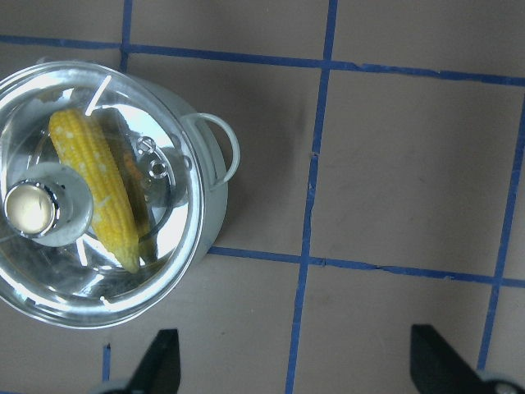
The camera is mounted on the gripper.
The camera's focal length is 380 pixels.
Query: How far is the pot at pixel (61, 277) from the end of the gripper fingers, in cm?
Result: 32.5
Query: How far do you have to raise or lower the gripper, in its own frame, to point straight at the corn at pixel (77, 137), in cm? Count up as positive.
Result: +9.2
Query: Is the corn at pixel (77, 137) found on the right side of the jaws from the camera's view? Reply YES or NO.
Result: NO
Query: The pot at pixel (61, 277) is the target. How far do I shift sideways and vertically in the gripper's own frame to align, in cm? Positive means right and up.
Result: [-22.4, -5.1]
